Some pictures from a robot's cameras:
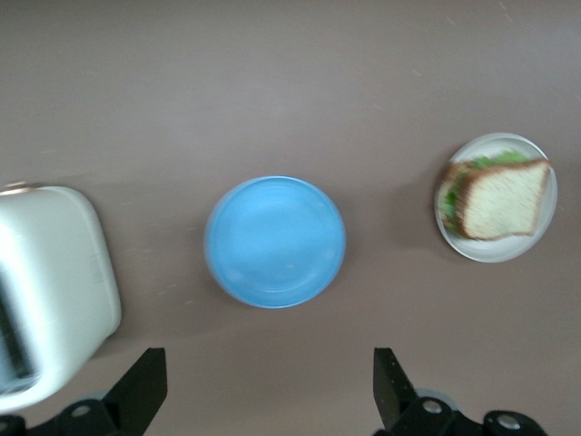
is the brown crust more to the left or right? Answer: Right.
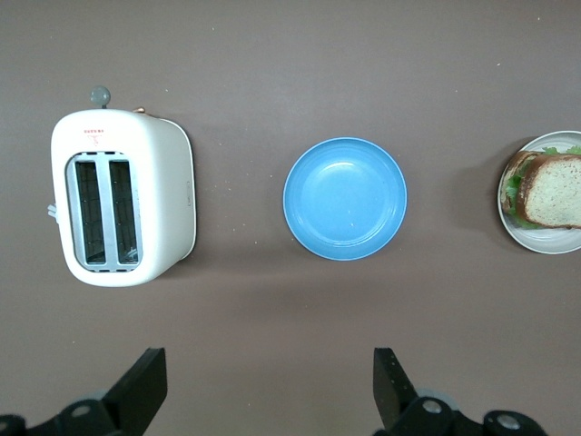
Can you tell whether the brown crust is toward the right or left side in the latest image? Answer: Right.
